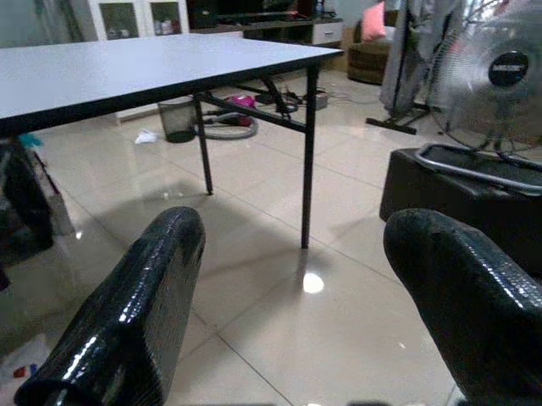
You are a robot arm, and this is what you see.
Q1. What's the depth of the point at 521,196 in this frame? (Unit: cm)
A1. 93.0 centimeters

Q2. What's the depth of the point at 305,273 in this frame? (Unit: cm)
A2. 110.0 centimeters

Q3. What's the depth of the point at 522,148 in this frame? (Unit: cm)
A3. 106.0 centimeters

Q4. What's the depth of the point at 129,290 in this frame? (Unit: cm)
A4. 6.2 centimeters

